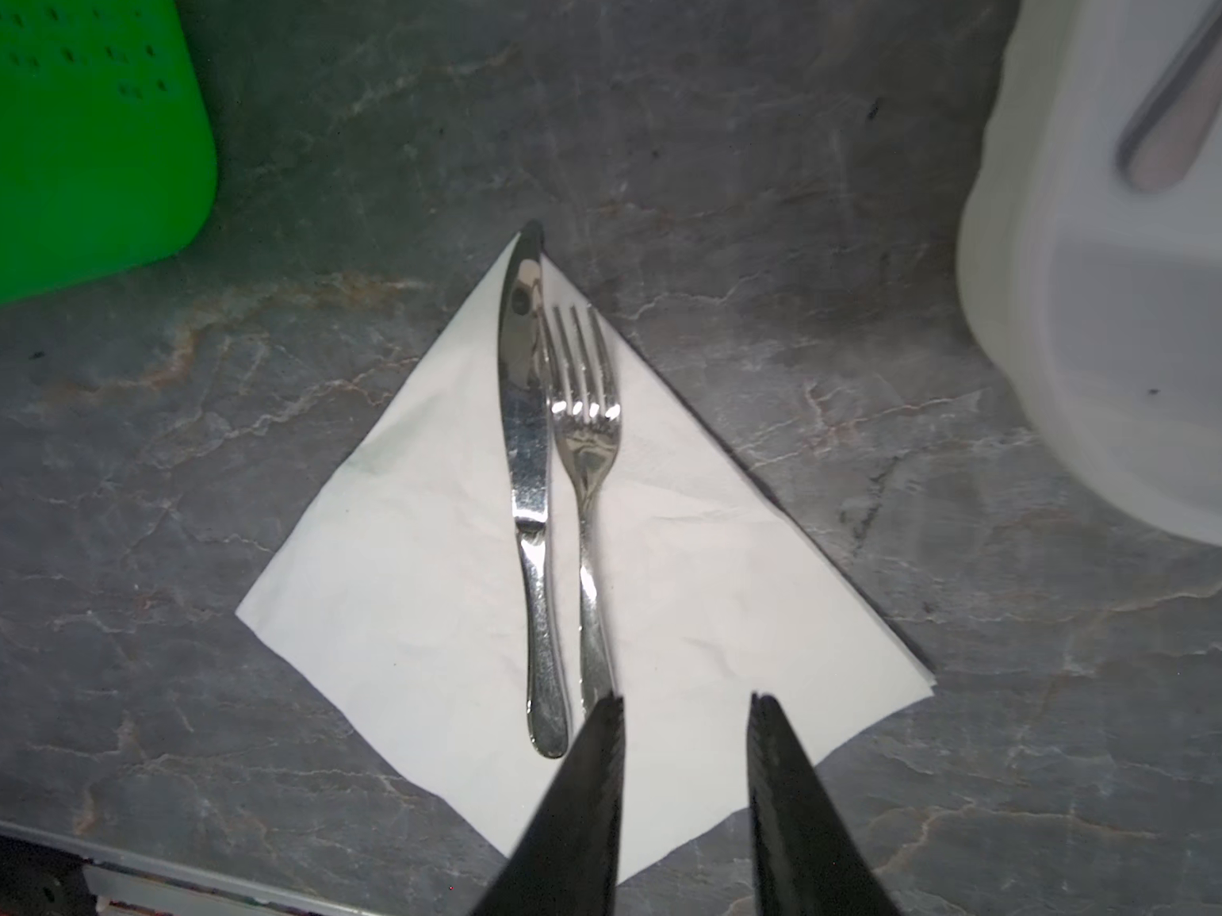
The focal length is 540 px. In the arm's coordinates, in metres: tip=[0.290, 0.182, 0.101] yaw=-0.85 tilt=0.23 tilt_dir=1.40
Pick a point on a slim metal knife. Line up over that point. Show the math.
Slim metal knife: at (526, 425)
Spot straight below the gripper: (716, 505)
Error right in the image ≈ -0.065 m
Error up in the image ≈ 0.023 m
Image right, in the arm's axes = (cos(yaw), sin(yaw)) = (cos(-0.85), sin(-0.85)) = (0.660, -0.751)
Image up, in the arm's axes = (-sin(yaw), cos(yaw)) = (0.751, 0.660)
Move = error right * image right + error up * image up = -0.065 * (0.660, -0.751) + 0.023 * (0.751, 0.660) = (-0.026, 0.064) m
Goal = tip + move = (0.290, 0.182) + (-0.026, 0.064) = (0.264, 0.246) m
Length of the move = sqrt((-0.026)^2 + 0.064^2) = 0.069 m
Lined up before the move (within 0.02 m)? 0.069 >= 0.02, so no
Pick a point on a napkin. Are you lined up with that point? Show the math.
Napkin: at (409, 607)
Spot straight below the gripper: (716, 505)
Error right in the image ≈ -0.121 m
Error up in the image ≈ -0.050 m
Image right, in the arm's axes = (cos(yaw), sin(yaw)) = (cos(-0.85), sin(-0.85)) = (0.660, -0.751)
Image up, in the arm's axes = (-sin(yaw), cos(yaw)) = (0.751, 0.660)
Move = error right * image right + error up * image up = -0.121 * (0.660, -0.751) + (-0.050) * (0.751, 0.660) = (-0.117, 0.058) m
Goal = tip + move = (0.290, 0.182) + (-0.117, 0.058) = (0.173, 0.240) m
Length of the move = sqrt((-0.117)^2 + 0.058^2) = 0.131 m
Lined up (within 0.02 m)? 0.131 >= 0.02, so no
